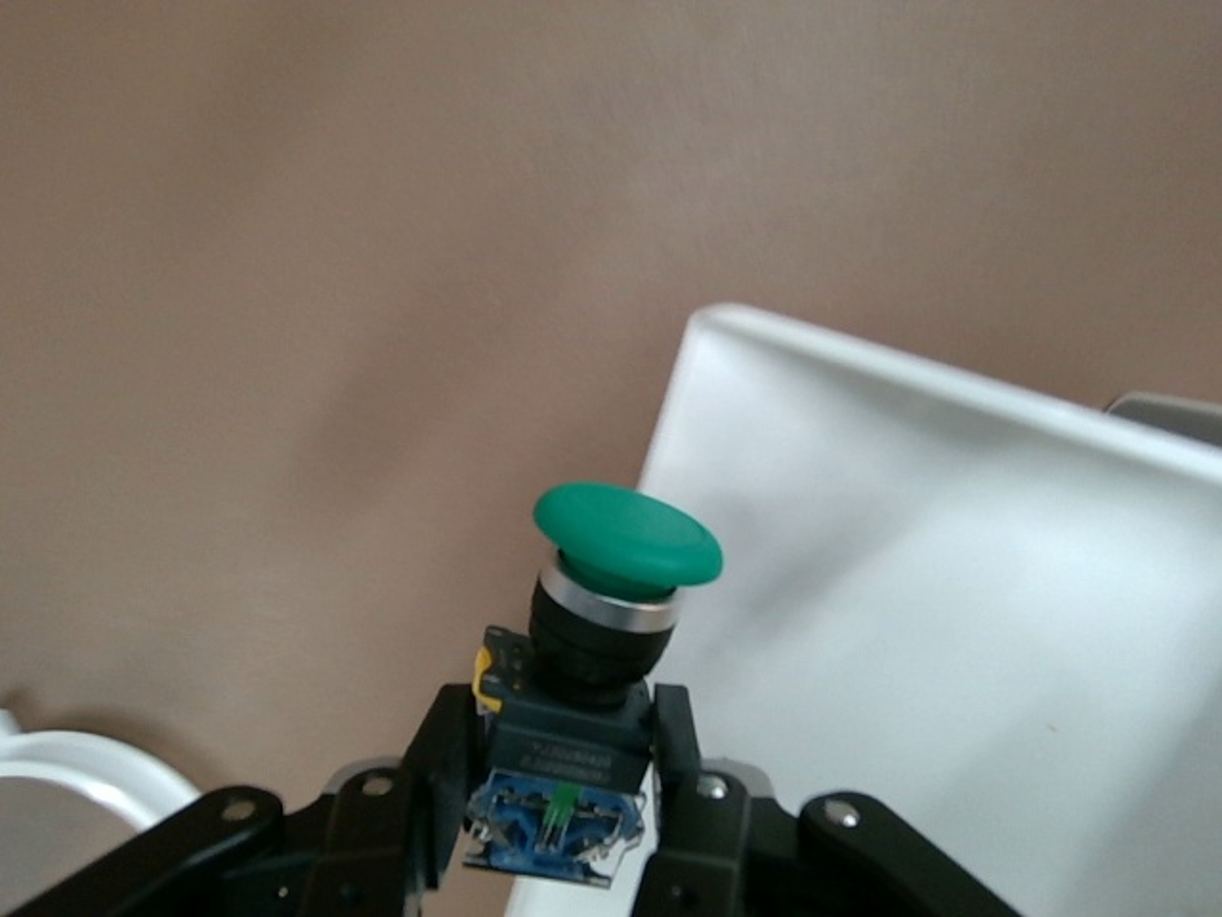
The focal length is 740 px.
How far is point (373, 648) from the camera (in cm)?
32.3
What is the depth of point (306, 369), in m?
0.297
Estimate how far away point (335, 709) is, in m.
0.333
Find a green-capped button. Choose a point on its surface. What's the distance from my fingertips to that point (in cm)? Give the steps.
Where the fingertips would meet: at (567, 730), depth ≈ 16.4 cm
Green-capped button: at (631, 545), depth ≈ 14.1 cm
Ahead = object depth - fingertip depth = 14.1 - 16.4 = -2.3 cm
Right of the fingertips ≈ 1.4 cm
Down from the fingertips ≈ -4.4 cm
Distance = sqrt(ahead^2 + right^2 + down^2) = sqrt((-2.3)^2 + 1.4^2 + (-4.4)^2) = 5.2 cm
